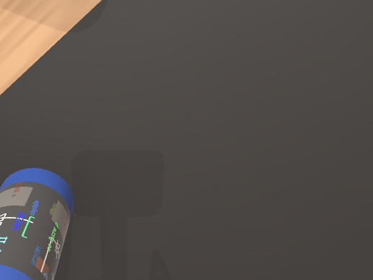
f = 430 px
<question>Depth reading at the bottle at 13,246?
a) 17.7cm b) 10.6cm</question>
<answer>a) 17.7cm</answer>
<question>Depth to the spot at pixel 302,276, please.
a) 56.3cm b) 7.5cm c) 28.8cm d) 14.7cm</question>
<answer>c) 28.8cm</answer>
<question>Tell me: the spot at pixel 81,186 or the spot at pixel 241,0, which is nearer the camera?
a) the spot at pixel 81,186 b) the spot at pixel 241,0</question>
<answer>b) the spot at pixel 241,0</answer>
<question>Which one is more distant from the lens: the spot at pixel 22,240 or the spot at pixel 145,140?
a) the spot at pixel 22,240 b) the spot at pixel 145,140</question>
<answer>b) the spot at pixel 145,140</answer>
<question>the depth at the spot at pixel 330,28?
a) 14.5cm b) 32.8cm c) 21.9cm d) 49.4cm</question>
<answer>c) 21.9cm</answer>
<question>What's the depth to the spot at pixel 15,190?
a) 32.9cm b) 14.1cm c) 21.5cm d) 50.3cm</question>
<answer>c) 21.5cm</answer>
<question>Between the spot at pixel 81,186 and the bottle at 13,246, what's the distance?
a) 3.1cm b) 4.7cm c) 7.1cm</question>
<answer>c) 7.1cm</answer>
<question>Taking depth into account, what's the distance between the spot at pixel 22,240 and the spot at pixel 330,28?
a) 8.9cm b) 18.0cm c) 4.4cm</question>
<answer>b) 18.0cm</answer>
